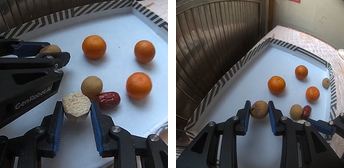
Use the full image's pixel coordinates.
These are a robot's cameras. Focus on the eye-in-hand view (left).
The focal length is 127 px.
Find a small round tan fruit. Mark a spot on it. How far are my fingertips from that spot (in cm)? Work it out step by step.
Where the fingertips would meet: pixel (75, 108), depth ≈ 12.9 cm
Small round tan fruit: pixel (91, 85), depth ≈ 13.2 cm
Ahead = object depth − fingertip depth = 13.2 − 12.9 = 0.3 cm
Right of the fingertips ≈ 1.7 cm
Down from the fingertips ≈ -2.3 cm
Straight-line distance = √(ahead² + right² + down²) = √(0.3² + 1.7² + (-2.3)²) = 2.9 cm
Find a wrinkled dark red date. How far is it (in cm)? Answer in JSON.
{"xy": [108, 99], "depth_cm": 12.7}
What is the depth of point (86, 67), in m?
0.171
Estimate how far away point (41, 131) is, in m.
0.075
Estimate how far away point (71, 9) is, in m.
0.203
